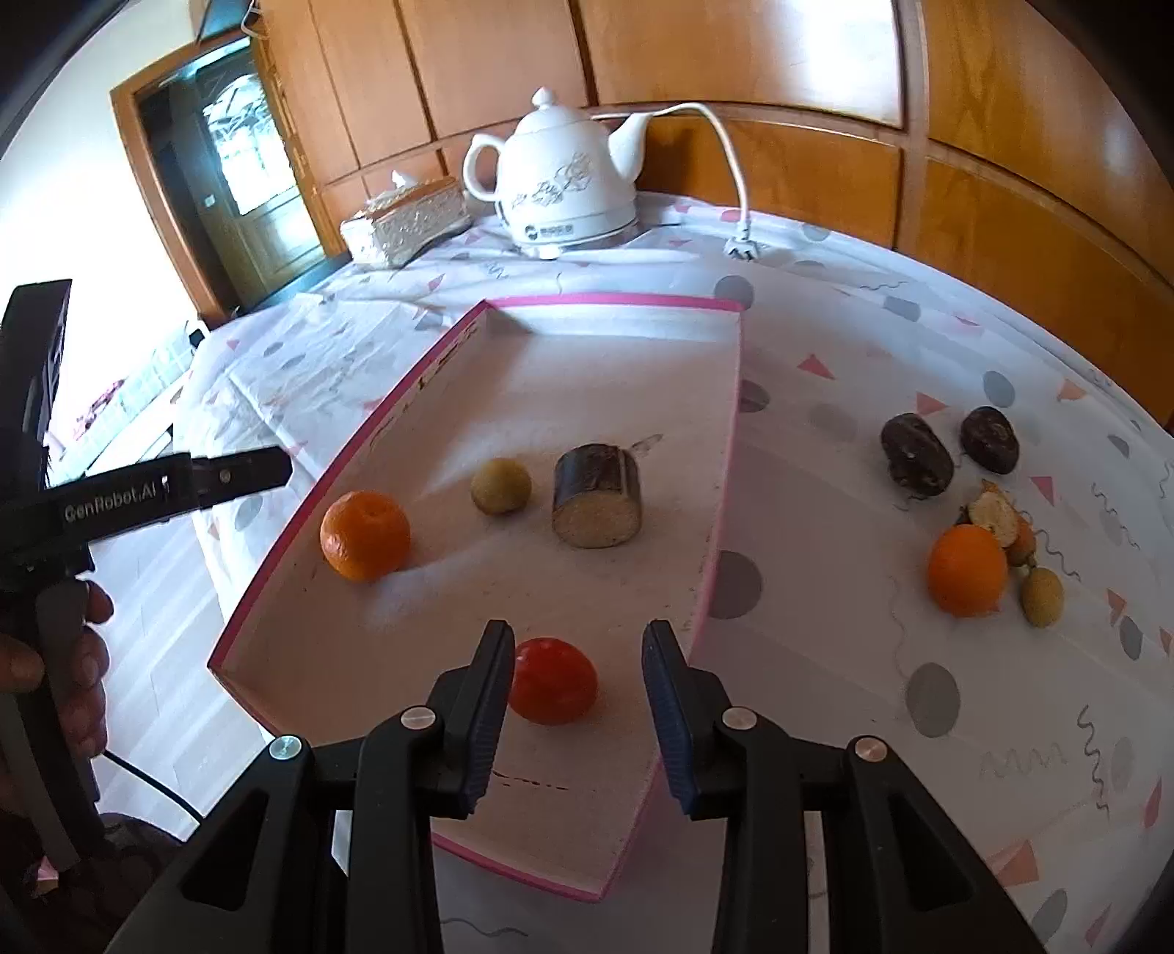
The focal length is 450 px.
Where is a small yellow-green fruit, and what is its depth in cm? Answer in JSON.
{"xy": [501, 486], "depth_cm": 19.1}
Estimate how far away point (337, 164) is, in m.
0.815
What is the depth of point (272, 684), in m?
0.164
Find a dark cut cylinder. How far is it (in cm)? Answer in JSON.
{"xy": [596, 497], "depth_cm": 16.3}
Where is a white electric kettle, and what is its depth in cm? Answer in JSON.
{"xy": [562, 191], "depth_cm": 36.8}
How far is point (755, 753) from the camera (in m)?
0.066
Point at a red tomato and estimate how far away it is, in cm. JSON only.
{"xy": [552, 679], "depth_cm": 13.3}
